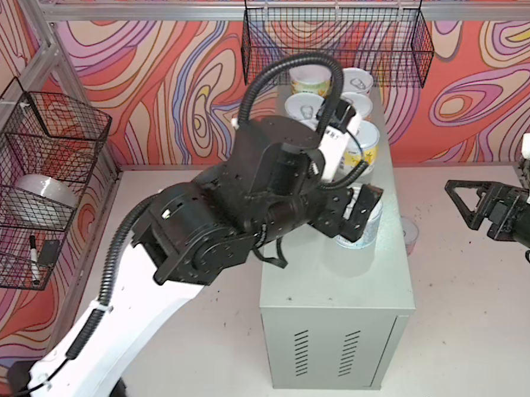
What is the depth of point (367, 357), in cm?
72.1
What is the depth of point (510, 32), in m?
0.989
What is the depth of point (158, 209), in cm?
37.6
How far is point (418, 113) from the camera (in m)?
1.167
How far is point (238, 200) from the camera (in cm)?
38.6
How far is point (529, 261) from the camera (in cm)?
54.0
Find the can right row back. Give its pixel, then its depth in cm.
(411, 231), 102.4 cm
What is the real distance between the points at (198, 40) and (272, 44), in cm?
16.9
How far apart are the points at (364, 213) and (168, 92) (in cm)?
78.7
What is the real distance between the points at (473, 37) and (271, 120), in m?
0.809
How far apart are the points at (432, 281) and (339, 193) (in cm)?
61.9
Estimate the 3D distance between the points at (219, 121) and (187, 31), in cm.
25.2
